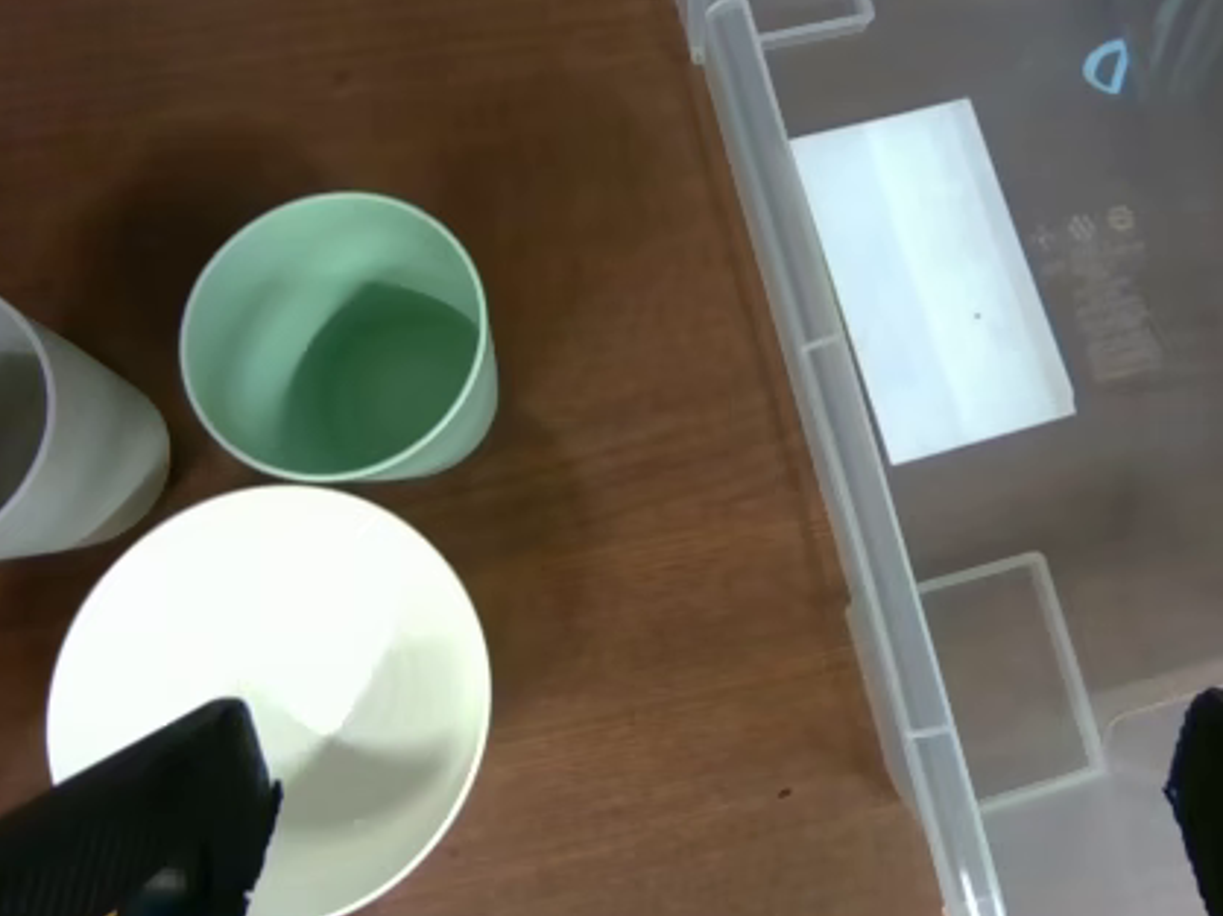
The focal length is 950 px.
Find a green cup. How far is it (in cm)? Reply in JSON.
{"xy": [335, 320], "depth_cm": 30.6}
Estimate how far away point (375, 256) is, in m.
0.281
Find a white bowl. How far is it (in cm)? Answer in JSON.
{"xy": [282, 601], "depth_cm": 30.5}
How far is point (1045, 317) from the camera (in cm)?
34.3
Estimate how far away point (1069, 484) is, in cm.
33.5
